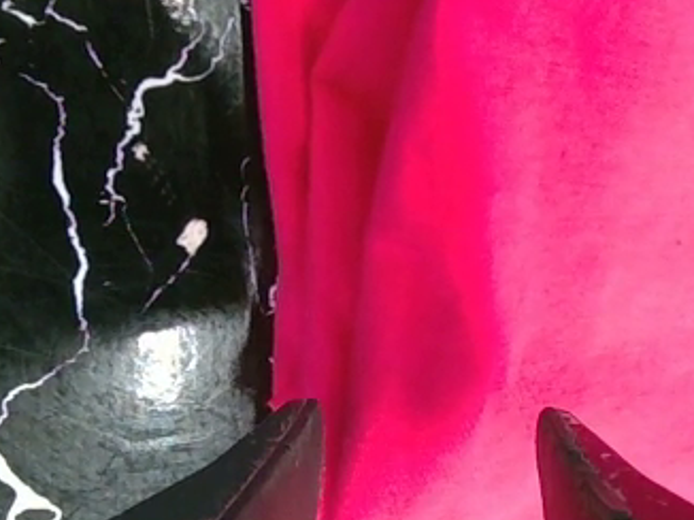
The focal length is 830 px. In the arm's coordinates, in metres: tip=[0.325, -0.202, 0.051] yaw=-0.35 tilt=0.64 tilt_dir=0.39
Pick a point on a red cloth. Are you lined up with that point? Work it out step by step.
Red cloth: pixel (641, 88)
Where the gripper would land if lowered vertically: (411, 410)
Gap right in the image ≈ 0.048 m
Gap up in the image ≈ 0.055 m
Image right, in the arm's axes = (cos(yaw), sin(yaw)) = (cos(-0.35), sin(-0.35)) = (0.939, -0.343)
Image up, in the arm's axes = (-sin(yaw), cos(yaw)) = (0.343, 0.939)
Move = gap right × image right + gap up × image up = 0.048 × (0.939, -0.343) + 0.055 × (0.343, 0.939) = (0.064, 0.035) m
Target = tip + move = (0.325, -0.202) + (0.064, 0.035) = (0.389, -0.167) m
Distance to move = √(0.064² + 0.035²) = 0.073 m
Lined up (within 0.02 m)? 0.073 ≥ 0.02, so no
